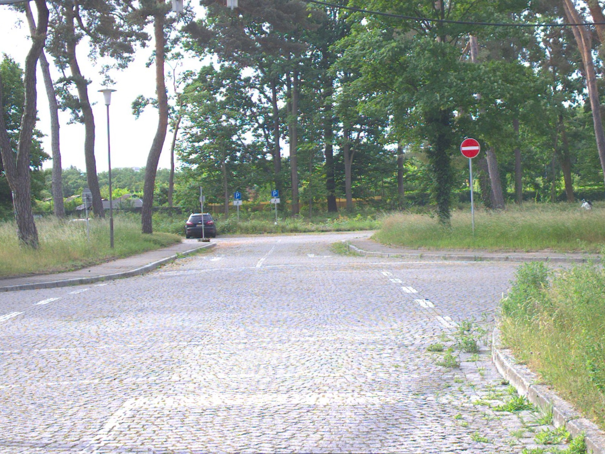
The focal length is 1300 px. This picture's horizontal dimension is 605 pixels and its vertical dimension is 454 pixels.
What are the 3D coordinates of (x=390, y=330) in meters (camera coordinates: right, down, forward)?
(1.04, 1.23, 15.44)

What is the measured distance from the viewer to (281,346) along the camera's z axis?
13.9 meters

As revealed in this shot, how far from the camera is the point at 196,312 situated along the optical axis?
18993 millimetres

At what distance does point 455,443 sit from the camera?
839 cm

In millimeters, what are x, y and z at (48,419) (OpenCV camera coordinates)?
(-1895, 1425, 9725)

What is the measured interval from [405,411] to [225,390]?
1.86 m

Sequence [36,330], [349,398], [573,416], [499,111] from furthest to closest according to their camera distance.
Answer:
[499,111] > [36,330] > [349,398] > [573,416]

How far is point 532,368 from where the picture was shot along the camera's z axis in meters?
10.9

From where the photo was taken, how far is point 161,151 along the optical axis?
197 feet

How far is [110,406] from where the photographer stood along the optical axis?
401 inches

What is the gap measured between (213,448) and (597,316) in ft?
12.2

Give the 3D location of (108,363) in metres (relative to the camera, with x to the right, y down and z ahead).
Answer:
(-1.96, 1.36, 13.11)

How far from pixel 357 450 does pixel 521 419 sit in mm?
1853

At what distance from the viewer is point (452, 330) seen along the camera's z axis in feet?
50.5

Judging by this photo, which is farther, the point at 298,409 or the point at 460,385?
the point at 460,385

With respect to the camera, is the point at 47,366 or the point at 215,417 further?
the point at 47,366

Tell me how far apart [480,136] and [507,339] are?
99.8 feet

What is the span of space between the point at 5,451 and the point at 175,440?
1093 millimetres

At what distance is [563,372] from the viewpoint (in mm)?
9968

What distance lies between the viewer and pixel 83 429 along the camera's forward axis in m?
9.12

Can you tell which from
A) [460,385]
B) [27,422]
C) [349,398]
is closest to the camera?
[27,422]

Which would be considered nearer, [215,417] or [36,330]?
[215,417]

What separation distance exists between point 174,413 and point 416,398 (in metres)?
1.97
